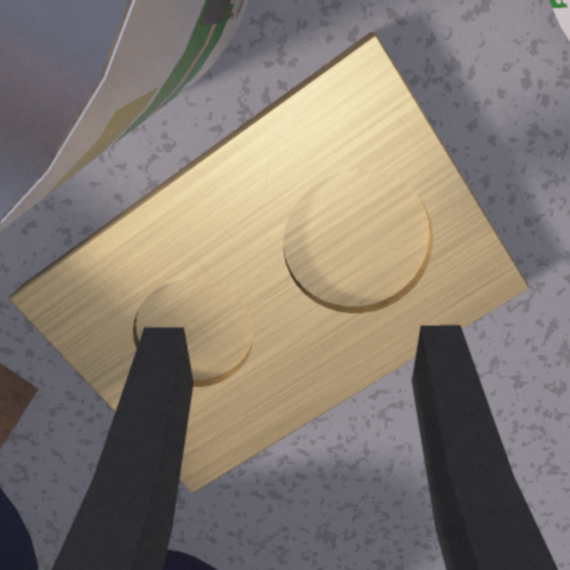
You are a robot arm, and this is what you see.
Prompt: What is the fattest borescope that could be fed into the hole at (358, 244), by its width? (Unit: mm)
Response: approx. 34 mm

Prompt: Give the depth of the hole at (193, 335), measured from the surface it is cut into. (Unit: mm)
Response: approx. 4 mm

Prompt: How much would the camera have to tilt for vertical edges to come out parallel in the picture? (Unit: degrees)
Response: approx. 68 degrees

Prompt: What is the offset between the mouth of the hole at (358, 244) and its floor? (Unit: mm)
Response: approx. 4 mm

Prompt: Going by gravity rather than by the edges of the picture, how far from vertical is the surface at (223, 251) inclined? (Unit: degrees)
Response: approx. 90 degrees

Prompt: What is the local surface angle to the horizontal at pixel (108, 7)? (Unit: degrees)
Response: approx. 45 degrees

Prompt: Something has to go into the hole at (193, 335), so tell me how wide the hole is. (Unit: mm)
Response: approx. 28 mm

